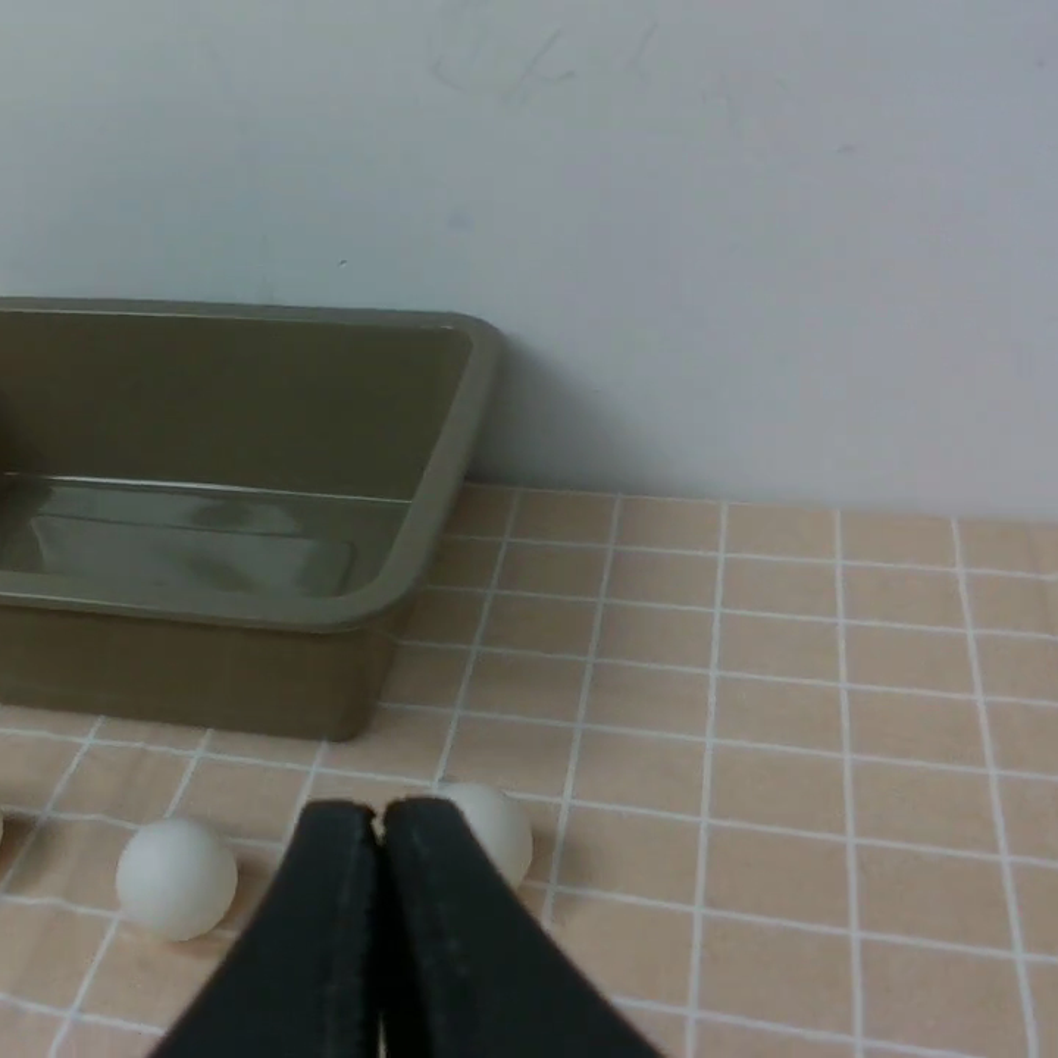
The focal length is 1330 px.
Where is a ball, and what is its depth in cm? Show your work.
Position in the image: (178, 876)
Opposite edges: (150, 932), (203, 825)
Size in the image = sqrt((203 - 150)^2 + (932 - 825)^2) = 119 px
True size ≈ 3.8 cm
Distance from the camera = focal length * true size / size in the image = 1330 * 3.8 / 119 = 42.5 cm
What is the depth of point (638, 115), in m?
0.544
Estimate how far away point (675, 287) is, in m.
0.582
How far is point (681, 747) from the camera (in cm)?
50.1
